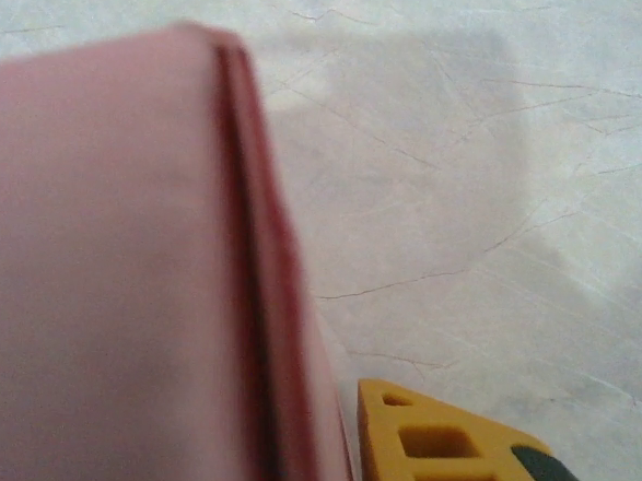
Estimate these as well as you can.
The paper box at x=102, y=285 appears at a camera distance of 0.124 metres.
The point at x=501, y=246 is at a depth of 0.126 metres.
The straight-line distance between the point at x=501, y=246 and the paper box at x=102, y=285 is 0.117 metres.
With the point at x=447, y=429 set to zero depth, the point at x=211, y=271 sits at 0.055 metres.
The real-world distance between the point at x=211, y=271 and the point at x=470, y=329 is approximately 0.075 metres.
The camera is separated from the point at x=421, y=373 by 0.114 metres.
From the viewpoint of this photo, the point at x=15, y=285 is 0.122 metres away.
